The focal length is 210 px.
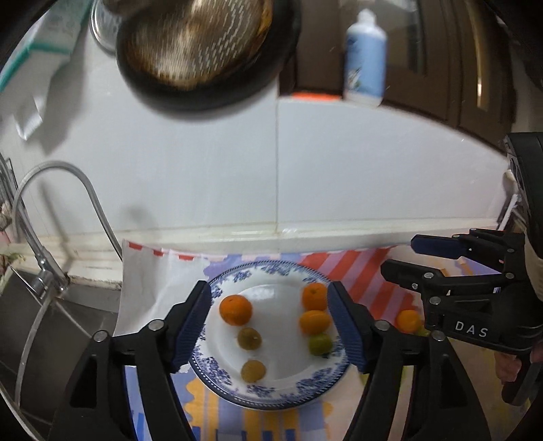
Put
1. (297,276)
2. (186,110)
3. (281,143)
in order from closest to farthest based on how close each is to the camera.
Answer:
(186,110) < (281,143) < (297,276)

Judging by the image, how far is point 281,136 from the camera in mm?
249

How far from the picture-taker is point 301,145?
0.842 ft

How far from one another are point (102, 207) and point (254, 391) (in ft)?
1.231

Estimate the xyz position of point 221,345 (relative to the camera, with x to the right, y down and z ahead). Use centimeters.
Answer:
(-5.8, 14.0, 22.1)

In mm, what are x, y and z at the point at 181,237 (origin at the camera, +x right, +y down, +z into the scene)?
(-147, 13, 328)

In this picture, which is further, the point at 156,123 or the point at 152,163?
the point at 152,163

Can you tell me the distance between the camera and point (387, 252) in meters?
0.342

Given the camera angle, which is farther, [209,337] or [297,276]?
[297,276]

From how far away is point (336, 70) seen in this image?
0.793ft

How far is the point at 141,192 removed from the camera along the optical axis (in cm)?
28.1

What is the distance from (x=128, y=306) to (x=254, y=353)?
179mm

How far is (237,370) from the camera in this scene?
196 mm

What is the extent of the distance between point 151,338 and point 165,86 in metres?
0.236

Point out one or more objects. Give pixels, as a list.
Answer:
- sink (40, 325)

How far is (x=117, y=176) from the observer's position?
0.259 meters

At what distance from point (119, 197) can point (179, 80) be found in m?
0.221

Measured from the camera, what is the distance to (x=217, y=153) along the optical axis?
25.8 centimetres
